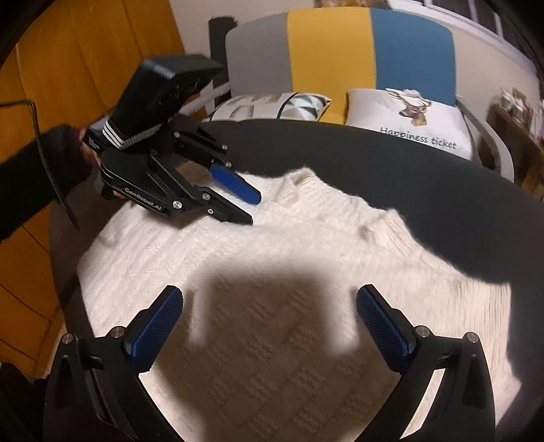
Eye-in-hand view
<question>Seen from the camera, which is farther off, the spot at x=325, y=301 or the spot at x=286, y=116?</question>
<answer>the spot at x=286, y=116</answer>
<question>Seen from the camera, which is farther off, the spot at x=362, y=174 or the spot at x=422, y=364?</question>
<answer>the spot at x=362, y=174</answer>
<question>Seen from the camera, which is farther off, the spot at x=151, y=335 or the spot at x=278, y=396?</question>
<answer>the spot at x=278, y=396</answer>
<question>What's the distance between the spot at x=278, y=396 and the spot at x=325, y=301? No need to be exact.</question>
<answer>~7 centimetres</answer>
<question>In this picture, how far from the camera is the spot at x=142, y=330? No need to be exact.</question>
<answer>~7 centimetres</answer>
<question>How far is the spot at x=151, y=335 to the spot at x=362, y=174? No need to be exact.</question>
<answer>~27 centimetres</answer>
